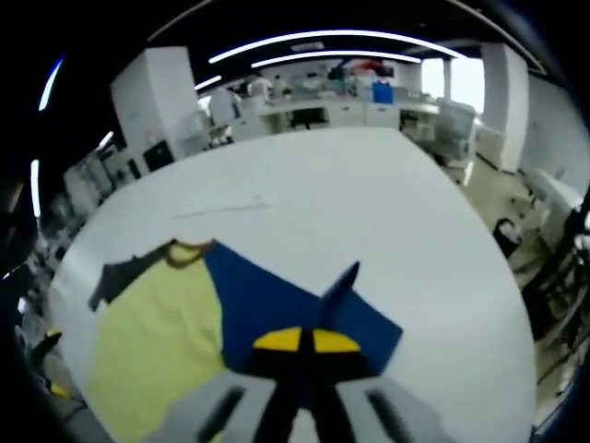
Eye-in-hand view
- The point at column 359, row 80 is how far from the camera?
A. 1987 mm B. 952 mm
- A.
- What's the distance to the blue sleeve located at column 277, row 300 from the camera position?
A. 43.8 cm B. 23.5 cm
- B.
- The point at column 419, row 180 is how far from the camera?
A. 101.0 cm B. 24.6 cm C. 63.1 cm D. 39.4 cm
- D.
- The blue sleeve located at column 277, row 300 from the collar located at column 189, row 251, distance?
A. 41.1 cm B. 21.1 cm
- B.
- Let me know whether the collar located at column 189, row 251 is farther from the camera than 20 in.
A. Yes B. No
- B.
